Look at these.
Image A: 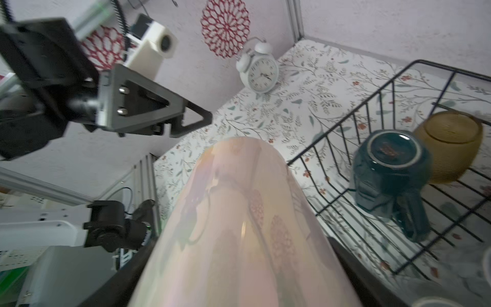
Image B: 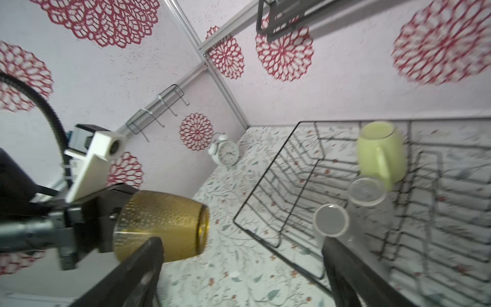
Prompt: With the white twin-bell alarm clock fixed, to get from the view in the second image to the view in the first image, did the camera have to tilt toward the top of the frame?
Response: no

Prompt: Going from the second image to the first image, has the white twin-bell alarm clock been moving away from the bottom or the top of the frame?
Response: the bottom

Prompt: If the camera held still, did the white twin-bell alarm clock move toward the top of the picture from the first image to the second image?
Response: no

